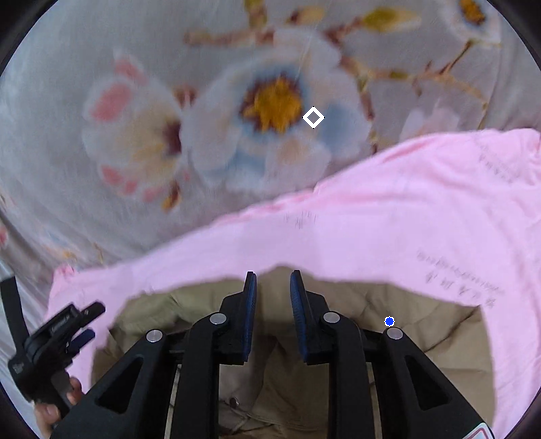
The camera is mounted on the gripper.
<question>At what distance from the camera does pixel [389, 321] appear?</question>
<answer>Approximately 12.8 centimetres</answer>
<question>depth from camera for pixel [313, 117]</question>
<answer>Approximately 20.3 centimetres</answer>
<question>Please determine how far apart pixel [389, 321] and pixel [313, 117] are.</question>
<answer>Approximately 21.0 centimetres</answer>
